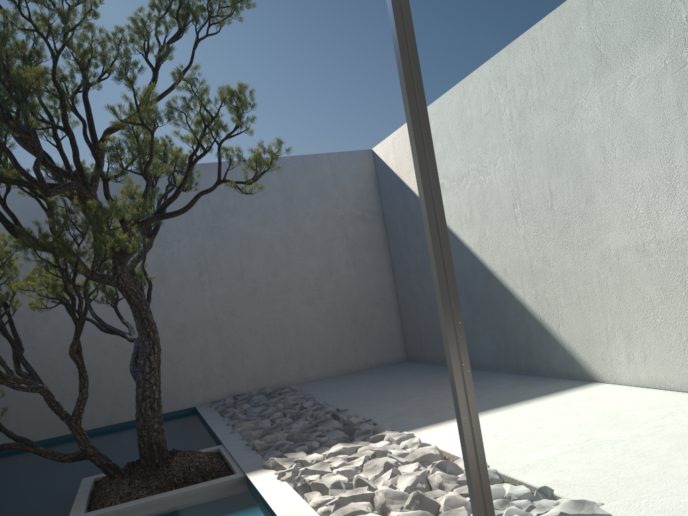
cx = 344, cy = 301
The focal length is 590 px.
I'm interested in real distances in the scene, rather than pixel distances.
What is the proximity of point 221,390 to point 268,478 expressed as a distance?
355cm

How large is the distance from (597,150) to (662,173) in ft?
0.67

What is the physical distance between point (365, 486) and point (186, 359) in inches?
167

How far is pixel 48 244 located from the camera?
3114 millimetres

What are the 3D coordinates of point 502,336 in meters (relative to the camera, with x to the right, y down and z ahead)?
(0.35, 0.08, 1.30)

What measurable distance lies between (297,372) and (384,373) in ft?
3.53

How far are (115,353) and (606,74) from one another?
19.9 ft

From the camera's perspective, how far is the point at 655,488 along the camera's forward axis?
142 cm

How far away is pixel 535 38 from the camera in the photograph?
1.37 meters

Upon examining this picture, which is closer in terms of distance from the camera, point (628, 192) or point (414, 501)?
point (628, 192)

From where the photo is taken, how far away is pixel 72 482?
4.34 meters

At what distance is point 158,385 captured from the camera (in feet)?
12.5

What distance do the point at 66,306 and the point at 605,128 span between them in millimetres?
2957

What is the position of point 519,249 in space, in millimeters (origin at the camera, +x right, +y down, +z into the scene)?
(391, -115, 1328)

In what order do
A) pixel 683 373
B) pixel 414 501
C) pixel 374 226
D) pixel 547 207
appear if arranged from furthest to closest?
pixel 374 226 > pixel 414 501 > pixel 683 373 > pixel 547 207

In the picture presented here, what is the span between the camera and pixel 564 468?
1.34m

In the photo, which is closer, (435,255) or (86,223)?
(435,255)

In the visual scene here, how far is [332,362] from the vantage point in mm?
7319

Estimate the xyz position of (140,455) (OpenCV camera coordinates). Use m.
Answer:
(-1.29, 0.98, 3.78)

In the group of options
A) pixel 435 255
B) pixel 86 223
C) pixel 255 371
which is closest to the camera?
pixel 435 255

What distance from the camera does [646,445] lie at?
142cm

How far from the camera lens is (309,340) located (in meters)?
7.23
